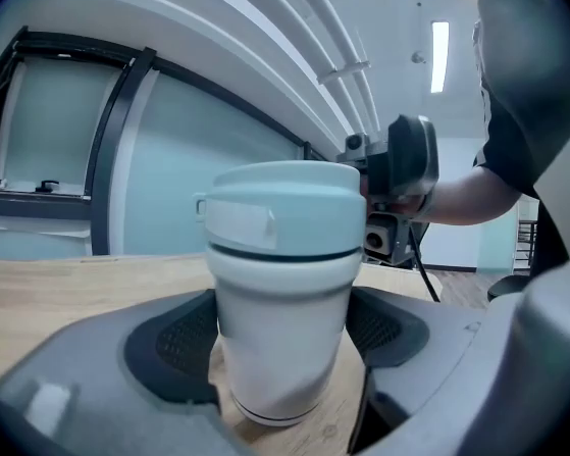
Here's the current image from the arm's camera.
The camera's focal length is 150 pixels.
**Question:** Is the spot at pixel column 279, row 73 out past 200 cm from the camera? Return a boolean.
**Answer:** False

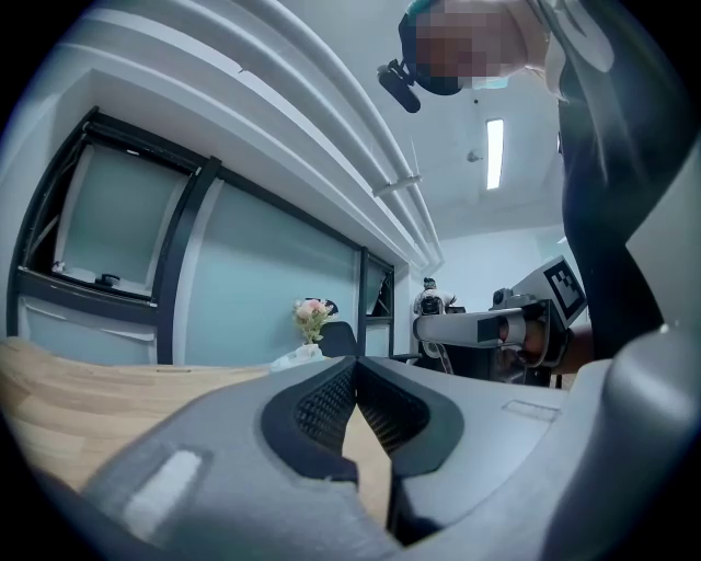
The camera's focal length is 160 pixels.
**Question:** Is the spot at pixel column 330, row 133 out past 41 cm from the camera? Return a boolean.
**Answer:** True

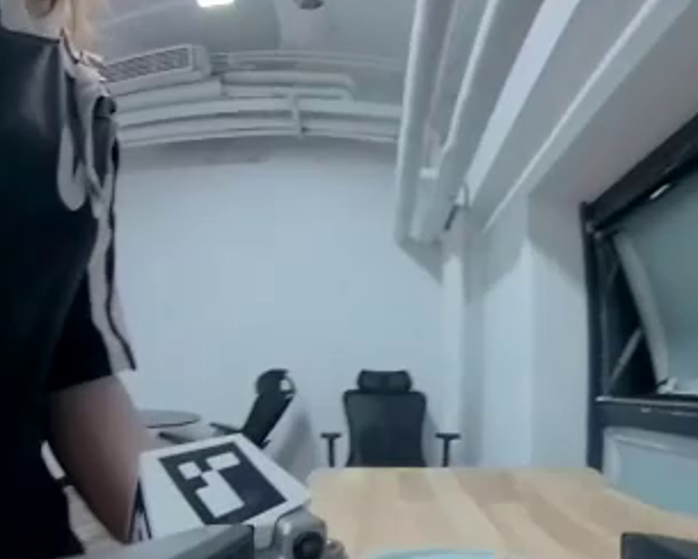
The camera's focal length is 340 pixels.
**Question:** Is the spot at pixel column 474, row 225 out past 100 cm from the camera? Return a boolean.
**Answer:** True

